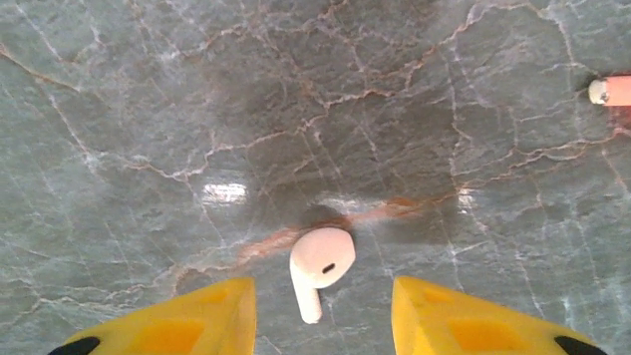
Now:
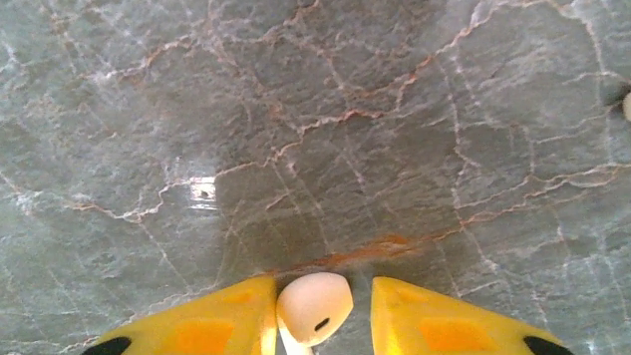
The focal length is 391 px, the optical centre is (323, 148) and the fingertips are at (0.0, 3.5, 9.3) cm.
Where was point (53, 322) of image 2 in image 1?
[103, 270]
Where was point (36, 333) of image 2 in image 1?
[87, 280]
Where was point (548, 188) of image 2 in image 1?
[529, 160]
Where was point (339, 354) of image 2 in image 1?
[348, 306]
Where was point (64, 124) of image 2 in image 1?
[132, 95]
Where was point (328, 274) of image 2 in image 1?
[340, 229]
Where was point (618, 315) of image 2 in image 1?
[588, 275]
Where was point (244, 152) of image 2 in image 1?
[279, 122]
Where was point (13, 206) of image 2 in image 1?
[81, 165]
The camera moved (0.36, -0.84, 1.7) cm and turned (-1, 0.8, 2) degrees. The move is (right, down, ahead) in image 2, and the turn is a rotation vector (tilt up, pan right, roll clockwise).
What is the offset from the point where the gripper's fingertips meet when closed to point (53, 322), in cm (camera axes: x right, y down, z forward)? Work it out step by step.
Same point in image 1: (103, 270)
Lens distortion: small
Corrected for the turn = (103, 270) rotated by (1, -0.8, -2) degrees = (101, 271)
Parallax in y = 271 - 322 = -51 px
Pixels from centre = 271 - 148 = 123 px
Depth = (focal length * move down - pixels from centre * move ahead) / parallax = (391 * (-0.84) - 123 * 1.7) / (-51) = (-328.44 - 209.1) / (-51) = -537.54 / (-51) = 10.5 cm
Right of the camera = (x - centre x) * depth / focal length = (53 - 323) * 10.5 / 391 = -7.3 cm
Down from the camera = (y - centre y) * depth / focal length = (322 - 148) * 10.5 / 391 = 4.7 cm
From the fingertips = (right, down, depth) - fingertips = (-7.3, 4.7, 10.5) - (0.0, 3.5, 9.3) = (-7.3, 1.2, 1.2) cm
Between the fingers? no
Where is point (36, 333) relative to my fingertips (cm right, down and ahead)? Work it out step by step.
Same point in image 1: (87, 280)
Lens distortion: small
Corrected for the turn = (87, 280) rotated by (1, -0.8, -2) degrees = (86, 282)
Parallax in y = 282 - 333 = -51 px
Pixels from centre = 282 - 148 = 134 px
Depth = (focal length * move down - pixels from centre * move ahead) / parallax = (391 * (-0.84) - 134 * 1.7) / (-51) = (-328.44 - 227.8) / (-51) = -556.24 / (-51) = 10.9 cm
Right of the camera = (x - centre x) * depth / focal length = (36 - 323) * 10.9 / 391 = -8.0 cm
Down from the camera = (y - centre y) * depth / focal length = (333 - 148) * 10.9 / 391 = 5.2 cm
From the fingertips = (right, down, depth) - fingertips = (-8.0, 5.2, 10.9) - (0.0, 3.5, 9.3) = (-8.0, 1.7, 1.6) cm
Between the fingers? no
